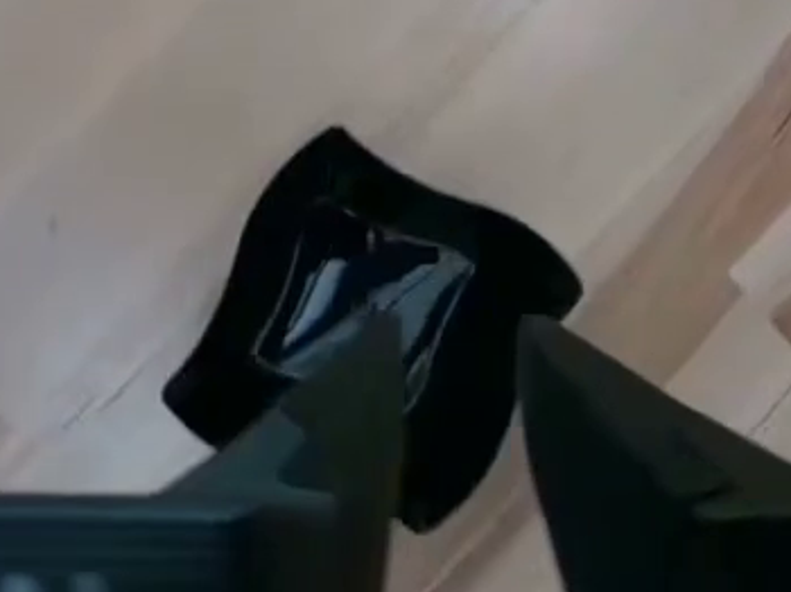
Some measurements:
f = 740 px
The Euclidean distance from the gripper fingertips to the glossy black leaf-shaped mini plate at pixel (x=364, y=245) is 9 centimeters.
